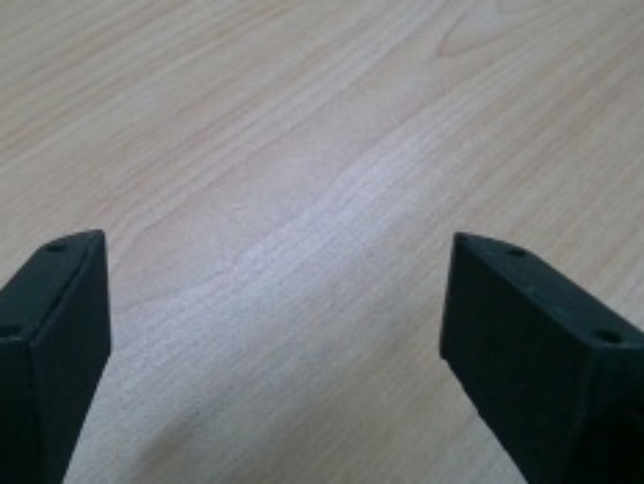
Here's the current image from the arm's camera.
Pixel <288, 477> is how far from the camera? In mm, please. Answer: Maybe 116 mm.
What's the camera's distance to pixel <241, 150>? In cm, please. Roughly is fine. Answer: I'd say 16 cm.
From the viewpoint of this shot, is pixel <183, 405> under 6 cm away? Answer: no
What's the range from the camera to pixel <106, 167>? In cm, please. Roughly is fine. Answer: 15 cm or so.
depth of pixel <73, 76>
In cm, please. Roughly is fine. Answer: I'd estimate 17 cm.
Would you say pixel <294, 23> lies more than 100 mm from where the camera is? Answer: yes
